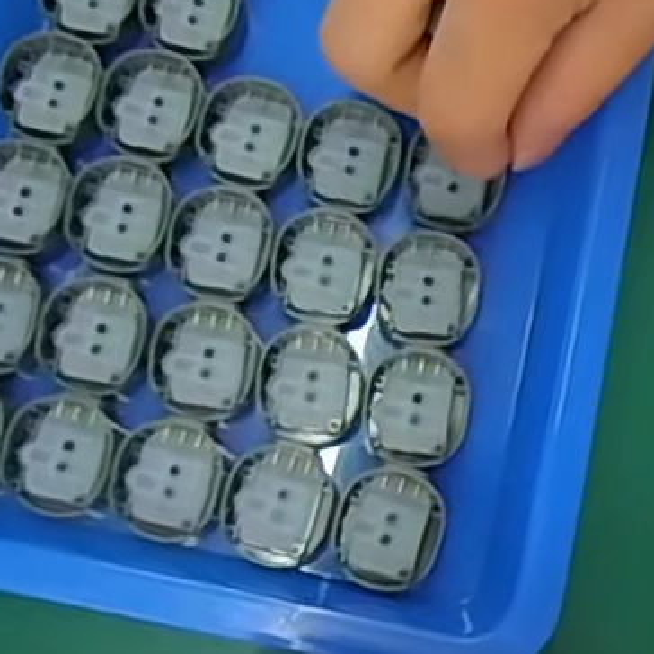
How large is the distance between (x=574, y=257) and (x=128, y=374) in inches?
4.44

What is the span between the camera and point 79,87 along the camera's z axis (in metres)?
0.290

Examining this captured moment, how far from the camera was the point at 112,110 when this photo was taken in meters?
0.288

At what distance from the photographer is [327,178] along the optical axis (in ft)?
0.927

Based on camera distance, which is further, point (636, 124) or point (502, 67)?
point (636, 124)

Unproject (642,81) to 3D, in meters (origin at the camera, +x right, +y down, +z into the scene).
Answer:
(0.075, -0.059, 0.256)

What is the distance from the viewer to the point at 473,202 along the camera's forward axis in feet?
0.909

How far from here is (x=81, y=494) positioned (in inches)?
10.42

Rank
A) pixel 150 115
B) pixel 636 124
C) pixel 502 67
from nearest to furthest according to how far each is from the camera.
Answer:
pixel 502 67 → pixel 636 124 → pixel 150 115

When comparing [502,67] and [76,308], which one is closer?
[502,67]

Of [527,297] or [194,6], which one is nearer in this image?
[527,297]

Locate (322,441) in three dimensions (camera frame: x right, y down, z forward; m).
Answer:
(-0.001, 0.028, 0.266)

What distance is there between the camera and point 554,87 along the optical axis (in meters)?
0.247

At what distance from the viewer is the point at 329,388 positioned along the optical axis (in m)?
0.269

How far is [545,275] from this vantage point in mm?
267

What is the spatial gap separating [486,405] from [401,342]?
26mm

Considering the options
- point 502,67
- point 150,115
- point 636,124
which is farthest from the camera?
point 150,115

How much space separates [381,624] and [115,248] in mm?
113

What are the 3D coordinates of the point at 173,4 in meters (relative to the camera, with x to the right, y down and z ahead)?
(-0.040, -0.085, 0.294)

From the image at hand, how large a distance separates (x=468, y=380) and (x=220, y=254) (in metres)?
0.070

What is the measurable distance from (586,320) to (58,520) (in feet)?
0.442

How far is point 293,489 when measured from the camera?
0.864ft

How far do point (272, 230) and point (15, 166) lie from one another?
0.066 m
